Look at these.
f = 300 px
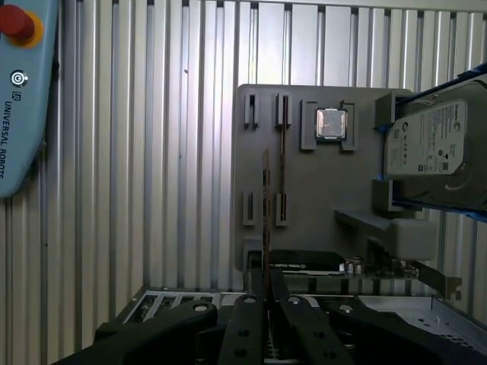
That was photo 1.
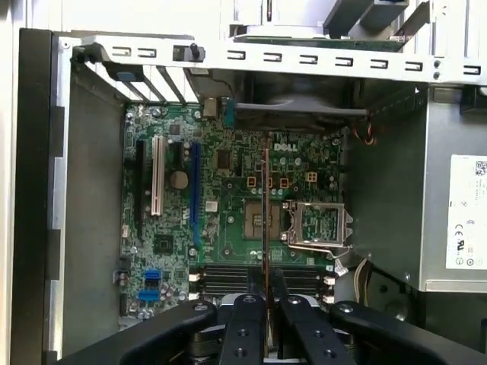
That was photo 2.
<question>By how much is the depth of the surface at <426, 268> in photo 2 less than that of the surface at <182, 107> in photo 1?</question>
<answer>14.1 cm</answer>
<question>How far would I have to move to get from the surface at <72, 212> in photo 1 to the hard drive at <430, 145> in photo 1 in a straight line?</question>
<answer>37.9 cm</answer>
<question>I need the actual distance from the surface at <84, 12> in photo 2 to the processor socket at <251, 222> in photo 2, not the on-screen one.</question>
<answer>30.9 cm</answer>
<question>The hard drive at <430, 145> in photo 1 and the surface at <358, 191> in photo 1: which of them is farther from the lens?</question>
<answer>the surface at <358, 191> in photo 1</answer>
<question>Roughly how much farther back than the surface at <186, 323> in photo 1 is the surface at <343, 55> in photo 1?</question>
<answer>24.9 cm</answer>
